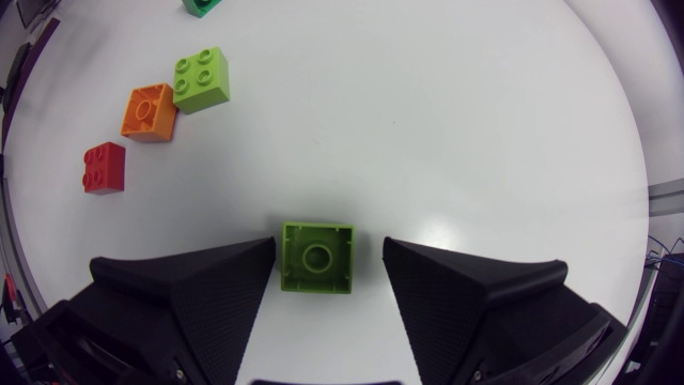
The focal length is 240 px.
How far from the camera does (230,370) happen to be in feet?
0.20

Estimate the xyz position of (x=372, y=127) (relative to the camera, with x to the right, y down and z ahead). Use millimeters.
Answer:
(22, -29, 133)

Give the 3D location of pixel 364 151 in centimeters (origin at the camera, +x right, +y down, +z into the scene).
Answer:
(1.8, -1.6, 13.1)

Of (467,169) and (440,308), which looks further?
(467,169)

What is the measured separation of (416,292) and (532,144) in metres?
0.15

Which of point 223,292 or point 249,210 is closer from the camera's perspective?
point 223,292

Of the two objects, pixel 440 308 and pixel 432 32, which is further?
pixel 432 32

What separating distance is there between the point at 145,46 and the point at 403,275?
0.25m

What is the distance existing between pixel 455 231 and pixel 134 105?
0.21 m

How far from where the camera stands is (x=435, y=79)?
140 mm

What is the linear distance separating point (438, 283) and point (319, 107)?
108 millimetres

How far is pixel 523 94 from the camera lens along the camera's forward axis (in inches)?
5.67

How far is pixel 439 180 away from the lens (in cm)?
13.1

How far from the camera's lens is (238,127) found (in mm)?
131

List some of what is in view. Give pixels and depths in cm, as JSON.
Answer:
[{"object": "lime green brick", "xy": [316, 257], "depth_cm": 10.6}]

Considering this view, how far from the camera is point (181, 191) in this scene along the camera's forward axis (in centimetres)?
12.4

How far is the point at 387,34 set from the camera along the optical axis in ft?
0.47

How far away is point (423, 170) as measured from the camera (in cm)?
13.1
